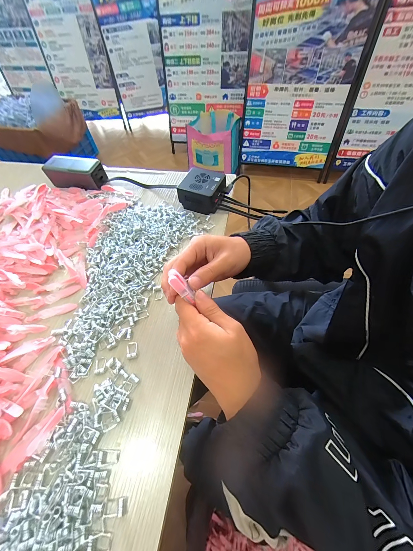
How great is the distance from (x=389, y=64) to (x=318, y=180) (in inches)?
26.24

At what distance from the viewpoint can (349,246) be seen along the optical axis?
316 millimetres

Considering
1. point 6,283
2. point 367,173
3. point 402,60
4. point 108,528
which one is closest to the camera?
point 108,528

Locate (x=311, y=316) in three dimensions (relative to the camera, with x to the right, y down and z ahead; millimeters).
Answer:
(226, 87, 470)

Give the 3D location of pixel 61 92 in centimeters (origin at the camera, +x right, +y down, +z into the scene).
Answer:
(-124.6, -157.5, 188.8)

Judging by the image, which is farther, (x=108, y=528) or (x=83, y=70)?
(x=83, y=70)

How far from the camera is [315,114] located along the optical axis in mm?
1362

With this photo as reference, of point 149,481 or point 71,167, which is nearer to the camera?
point 149,481

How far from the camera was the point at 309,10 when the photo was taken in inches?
48.18

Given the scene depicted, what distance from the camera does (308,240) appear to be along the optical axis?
0.34 m

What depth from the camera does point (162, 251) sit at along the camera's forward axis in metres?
0.40

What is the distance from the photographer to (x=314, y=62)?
128.7 cm

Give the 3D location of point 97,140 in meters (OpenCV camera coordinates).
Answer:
(-1.037, -1.283, 2.079)

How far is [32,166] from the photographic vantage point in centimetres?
57.0

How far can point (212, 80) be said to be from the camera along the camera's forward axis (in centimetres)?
142.4

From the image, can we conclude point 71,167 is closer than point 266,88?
Yes

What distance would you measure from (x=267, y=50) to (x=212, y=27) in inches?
13.44

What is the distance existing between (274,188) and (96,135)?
1794mm

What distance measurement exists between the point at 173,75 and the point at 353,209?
5.665ft

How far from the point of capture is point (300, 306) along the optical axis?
1.675 ft

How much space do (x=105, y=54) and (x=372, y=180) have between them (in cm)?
227.2

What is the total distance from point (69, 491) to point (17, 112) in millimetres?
2120

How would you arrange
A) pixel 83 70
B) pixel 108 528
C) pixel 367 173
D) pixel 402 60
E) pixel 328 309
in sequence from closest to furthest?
pixel 108 528 → pixel 367 173 → pixel 328 309 → pixel 402 60 → pixel 83 70
